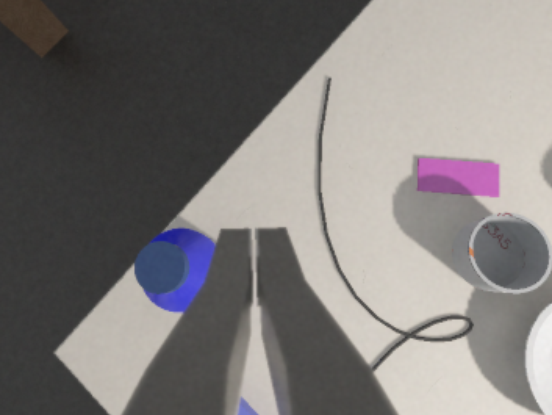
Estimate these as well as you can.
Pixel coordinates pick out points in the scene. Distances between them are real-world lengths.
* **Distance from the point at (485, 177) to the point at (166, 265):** 30 centimetres
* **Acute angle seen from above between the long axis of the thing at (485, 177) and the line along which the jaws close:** 7 degrees
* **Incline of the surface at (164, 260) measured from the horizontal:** 0 degrees
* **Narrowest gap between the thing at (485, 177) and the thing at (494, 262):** 2 centimetres
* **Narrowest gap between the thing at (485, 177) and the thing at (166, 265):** 18 centimetres
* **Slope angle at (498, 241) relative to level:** 0 degrees
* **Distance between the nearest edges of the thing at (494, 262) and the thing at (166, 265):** 19 centimetres
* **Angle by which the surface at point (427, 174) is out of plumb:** 89 degrees
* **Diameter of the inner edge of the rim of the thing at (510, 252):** 6 centimetres
